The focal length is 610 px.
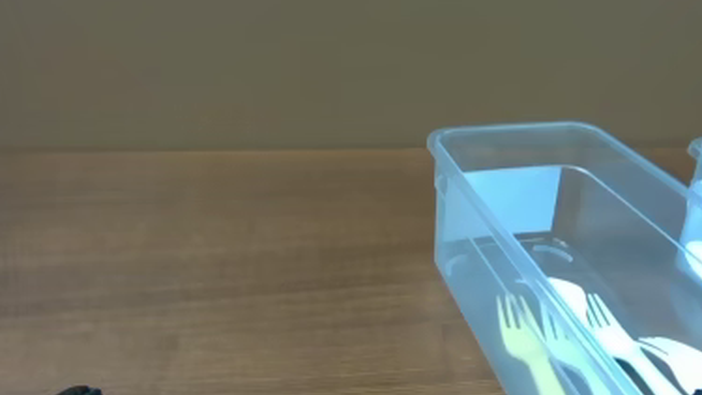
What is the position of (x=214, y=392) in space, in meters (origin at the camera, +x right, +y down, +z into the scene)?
(-0.074, 0.107, 0.340)

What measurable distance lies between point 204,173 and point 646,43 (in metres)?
0.46

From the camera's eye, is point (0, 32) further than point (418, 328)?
Yes

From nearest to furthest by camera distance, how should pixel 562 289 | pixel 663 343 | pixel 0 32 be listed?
pixel 663 343 → pixel 562 289 → pixel 0 32

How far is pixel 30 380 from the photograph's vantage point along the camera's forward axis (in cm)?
34.9

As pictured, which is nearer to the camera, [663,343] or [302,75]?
[663,343]

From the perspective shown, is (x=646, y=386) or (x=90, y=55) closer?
(x=646, y=386)

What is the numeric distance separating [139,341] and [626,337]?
0.988ft

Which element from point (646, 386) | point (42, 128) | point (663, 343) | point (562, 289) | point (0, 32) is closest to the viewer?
point (646, 386)

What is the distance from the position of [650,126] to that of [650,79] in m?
0.06

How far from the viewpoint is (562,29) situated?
587mm

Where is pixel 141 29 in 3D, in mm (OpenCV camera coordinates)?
(-189, -153, 570)

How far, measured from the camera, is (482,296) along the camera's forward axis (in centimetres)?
36.1

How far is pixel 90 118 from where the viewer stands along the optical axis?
61.1 centimetres

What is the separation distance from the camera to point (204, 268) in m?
0.45

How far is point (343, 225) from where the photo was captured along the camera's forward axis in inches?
19.68

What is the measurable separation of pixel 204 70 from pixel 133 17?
0.246 feet

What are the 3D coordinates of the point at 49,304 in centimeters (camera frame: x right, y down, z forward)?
(-19.4, 6.9, 40.8)

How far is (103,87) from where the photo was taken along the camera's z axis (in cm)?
59.6

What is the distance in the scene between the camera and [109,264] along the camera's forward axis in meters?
0.45

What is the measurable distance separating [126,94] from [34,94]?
0.08 metres

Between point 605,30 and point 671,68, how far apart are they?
0.299ft

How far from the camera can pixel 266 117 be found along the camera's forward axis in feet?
2.03
